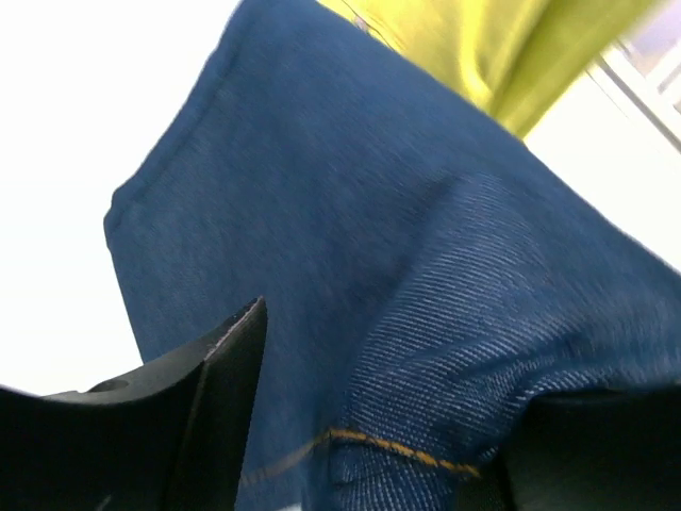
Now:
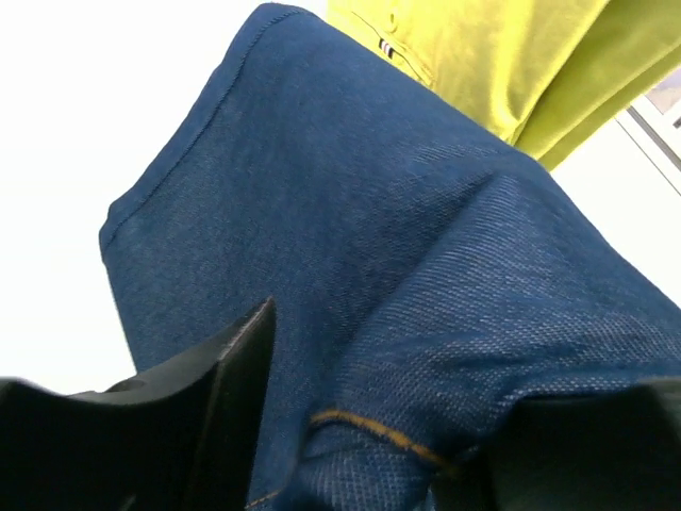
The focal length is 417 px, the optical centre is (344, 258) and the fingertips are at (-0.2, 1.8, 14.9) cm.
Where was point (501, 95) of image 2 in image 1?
[470, 60]
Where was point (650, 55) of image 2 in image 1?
[610, 9]
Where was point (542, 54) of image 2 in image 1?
[505, 16]
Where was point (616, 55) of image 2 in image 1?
[578, 12]
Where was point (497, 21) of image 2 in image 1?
out of view
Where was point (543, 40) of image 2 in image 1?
[506, 2]
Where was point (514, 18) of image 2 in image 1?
out of view
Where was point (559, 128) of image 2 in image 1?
[528, 90]
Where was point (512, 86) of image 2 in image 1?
[480, 51]
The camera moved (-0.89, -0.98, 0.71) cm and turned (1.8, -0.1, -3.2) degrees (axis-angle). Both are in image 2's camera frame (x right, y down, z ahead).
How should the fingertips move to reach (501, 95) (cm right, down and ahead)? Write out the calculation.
Match in image 1: (470, 60)
Lens distortion: small
Corrected for the turn = (470, 60) rotated by (-1.8, 0.1, 3.2) degrees = (479, 83)
Disparity in x = 479 - 501 = -22 px
Pixels from centre = 479 - 344 = 135 px
Depth = (focal length * move right - pixels from centre * move ahead) / disparity = (417 * (-0.89) - 135 * 0.71) / (-22) = (-371.13 - 95.85) / (-22) = -466.98 / (-22) = 21.2 cm
Right of the camera: about 8.1 cm
Down from the camera: about -8.4 cm
From the fingertips = (right, down, depth) - fingertips = (8.1, -8.4, 21.2) - (-0.2, 1.8, 14.9) = (8.3, -10.2, 6.3) cm
Between the fingers? no
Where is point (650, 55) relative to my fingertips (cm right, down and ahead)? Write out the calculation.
Match in image 1: (610, 9)
Lens distortion: small
Corrected for the turn = (610, 9) rotated by (-1.8, 0.1, 3.2) degrees = (619, 41)
Disparity in x = 619 - 650 = -31 px
Pixels from centre = 619 - 344 = 275 px
Depth = (focal length * move right - pixels from centre * move ahead) / disparity = (417 * (-0.89) - 275 * 0.71) / (-31) = (-371.13 - 195.25) / (-31) = -566.38 / (-31) = 18.3 cm
Right of the camera: about 13.6 cm
Down from the camera: about -9.0 cm
From the fingertips = (right, down, depth) - fingertips = (13.6, -9.0, 18.3) - (-0.2, 1.8, 14.9) = (13.8, -10.8, 3.4) cm
Between the fingers? no
